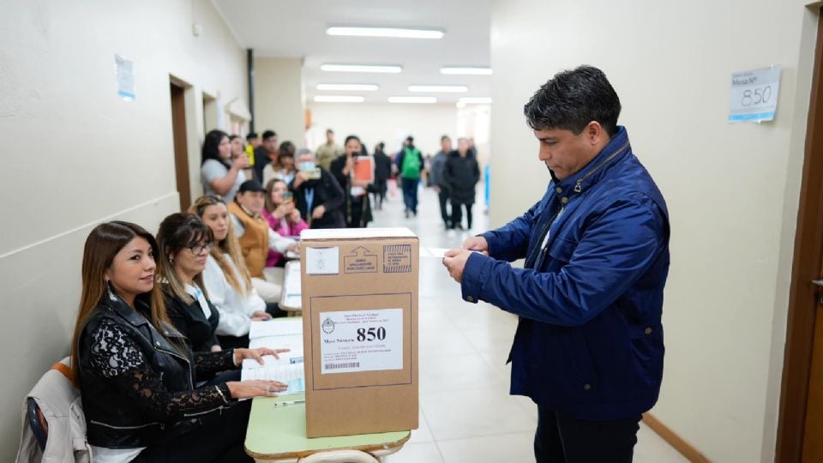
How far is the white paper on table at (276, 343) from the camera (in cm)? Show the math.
Opposite edges: (249, 346), (303, 343)
True span ~ 20.4 cm
Span in pixels = sqrt((303 - 249)**2 + (346 - 343)**2) = 54 px
Focal length ~ 520 px
Depth = focal length * true span / span in pixels = 520 * 20.4 / 54 = 196.4 cm
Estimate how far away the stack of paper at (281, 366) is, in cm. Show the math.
Opposite edges: (281, 318), (281, 395)
True span ~ 27.7 cm
Span in pixels = 395 - 318 = 77 px
Depth = focal length * true span / span in pixels = 520 * 27.7 / 77 = 187.1 cm
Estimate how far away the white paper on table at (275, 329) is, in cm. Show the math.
Opposite edges: (249, 330), (302, 324)
True span ~ 21.6 cm
Span in pixels = sqrt((302 - 249)**2 + (330 - 324)**2) = 53 px
Depth = focal length * true span / span in pixels = 520 * 21.6 / 53 = 211.9 cm
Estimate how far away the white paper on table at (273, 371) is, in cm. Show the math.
Opposite edges: (240, 377), (304, 371)
True span ~ 20.7 cm
Span in pixels = sqrt((304 - 240)**2 + (377 - 371)**2) = 64 px
Depth = focal length * true span / span in pixels = 520 * 20.7 / 64 = 168.2 cm
